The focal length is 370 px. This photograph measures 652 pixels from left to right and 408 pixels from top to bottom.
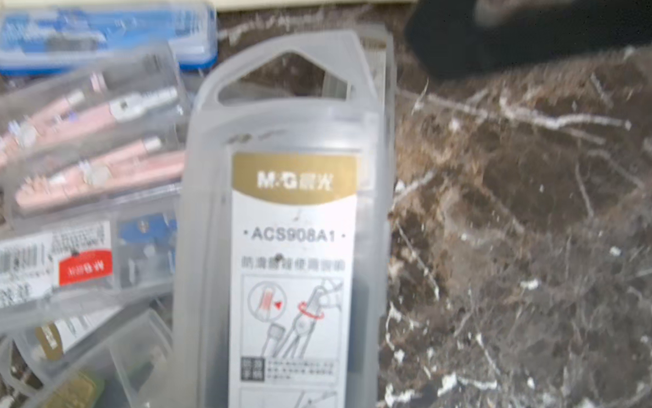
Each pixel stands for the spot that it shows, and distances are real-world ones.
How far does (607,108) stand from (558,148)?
53mm

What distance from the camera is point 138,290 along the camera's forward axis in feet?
0.499

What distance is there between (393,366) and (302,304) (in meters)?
0.139

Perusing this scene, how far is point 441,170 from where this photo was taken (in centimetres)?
24.9

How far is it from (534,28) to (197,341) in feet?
0.271

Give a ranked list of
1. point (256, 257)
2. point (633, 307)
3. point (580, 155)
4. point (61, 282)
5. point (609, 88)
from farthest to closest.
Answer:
point (609, 88), point (580, 155), point (633, 307), point (61, 282), point (256, 257)

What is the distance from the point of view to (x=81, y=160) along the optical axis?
0.178 metres

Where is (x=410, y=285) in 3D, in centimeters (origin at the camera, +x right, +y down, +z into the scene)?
(4.5, 4.3, 21.1)

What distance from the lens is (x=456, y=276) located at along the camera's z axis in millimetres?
218

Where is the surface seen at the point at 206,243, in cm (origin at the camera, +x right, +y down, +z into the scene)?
(-2.3, 0.7, 6.9)

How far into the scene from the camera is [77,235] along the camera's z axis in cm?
15.6

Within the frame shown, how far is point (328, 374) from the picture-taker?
0.072m

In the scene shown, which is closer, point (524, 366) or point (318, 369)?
point (318, 369)

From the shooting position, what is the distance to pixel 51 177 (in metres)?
0.171

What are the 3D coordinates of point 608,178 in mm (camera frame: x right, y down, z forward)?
(173, -13, 263)

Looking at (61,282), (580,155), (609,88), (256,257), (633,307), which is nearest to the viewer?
(256,257)

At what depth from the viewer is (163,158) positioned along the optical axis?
0.187 meters

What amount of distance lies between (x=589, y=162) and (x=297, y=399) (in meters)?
0.266

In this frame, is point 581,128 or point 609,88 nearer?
point 581,128

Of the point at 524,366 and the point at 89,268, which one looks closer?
the point at 89,268

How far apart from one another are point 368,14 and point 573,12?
0.257m

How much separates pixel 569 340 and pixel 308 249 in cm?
20.1

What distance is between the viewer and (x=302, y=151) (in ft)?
0.229
